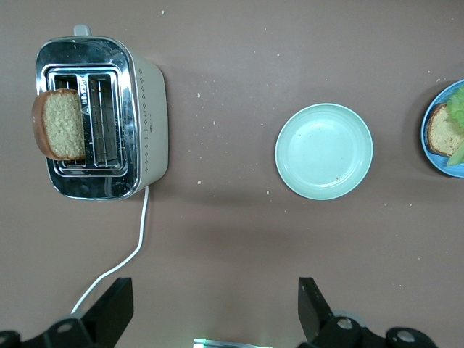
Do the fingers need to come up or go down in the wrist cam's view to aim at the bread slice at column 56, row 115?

up

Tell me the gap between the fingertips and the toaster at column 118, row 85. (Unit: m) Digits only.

0.359

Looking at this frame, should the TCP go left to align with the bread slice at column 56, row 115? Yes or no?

Yes.

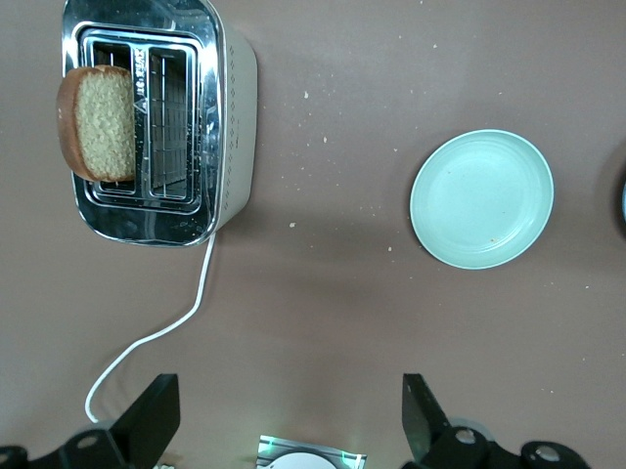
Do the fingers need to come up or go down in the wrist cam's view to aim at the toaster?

up

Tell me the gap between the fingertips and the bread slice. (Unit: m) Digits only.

0.312

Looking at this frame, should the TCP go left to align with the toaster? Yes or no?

Yes.

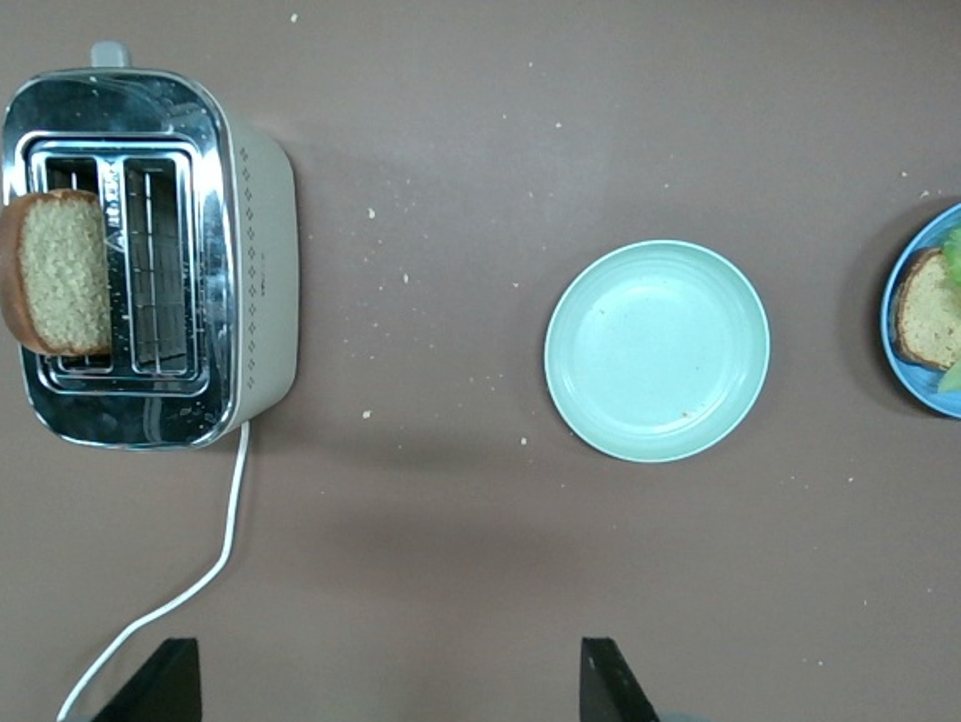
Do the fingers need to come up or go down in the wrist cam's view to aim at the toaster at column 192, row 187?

up

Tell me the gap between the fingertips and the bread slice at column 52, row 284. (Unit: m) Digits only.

0.358

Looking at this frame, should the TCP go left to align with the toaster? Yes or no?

Yes.

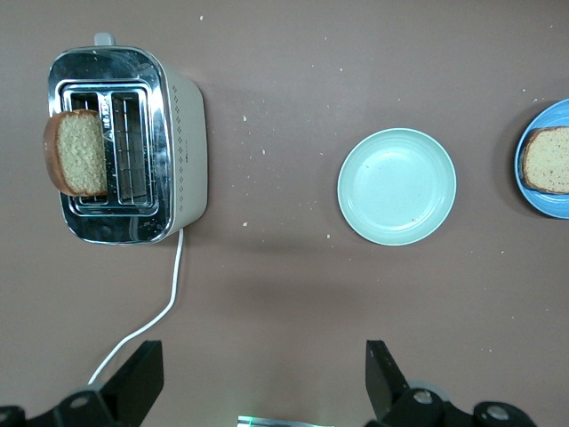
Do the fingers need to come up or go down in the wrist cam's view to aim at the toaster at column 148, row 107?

up

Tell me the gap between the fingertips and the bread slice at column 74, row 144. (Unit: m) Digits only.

0.378

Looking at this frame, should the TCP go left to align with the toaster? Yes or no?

Yes.

